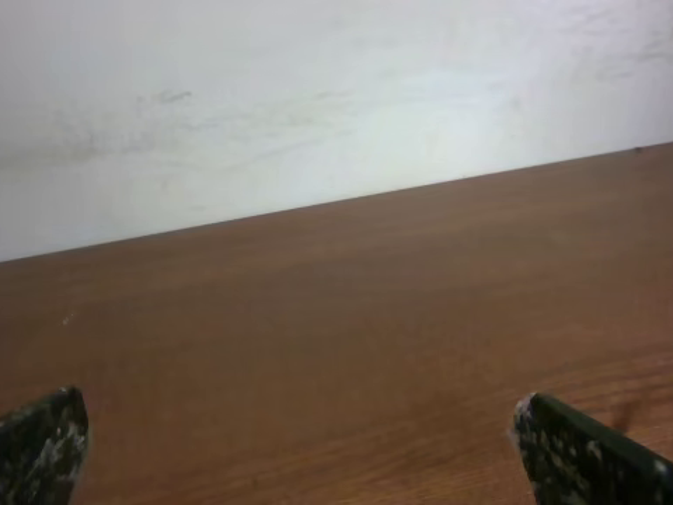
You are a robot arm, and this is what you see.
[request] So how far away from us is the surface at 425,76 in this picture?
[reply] 0.595 m.
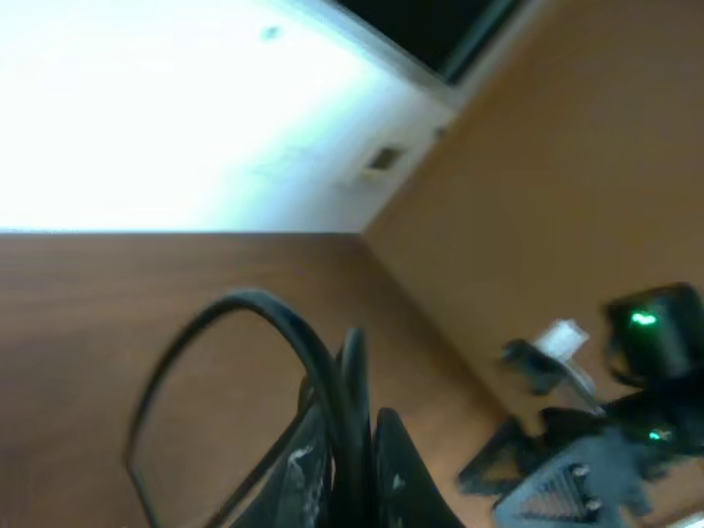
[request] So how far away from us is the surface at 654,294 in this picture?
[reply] 0.350 m.
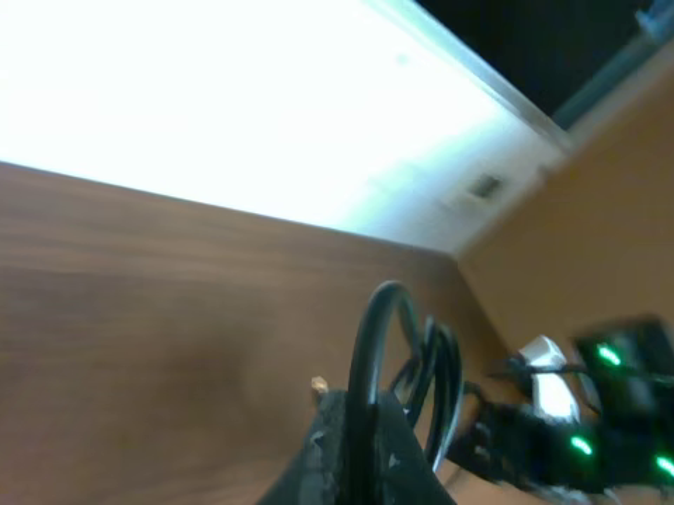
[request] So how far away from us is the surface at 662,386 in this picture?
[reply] 0.311 m.
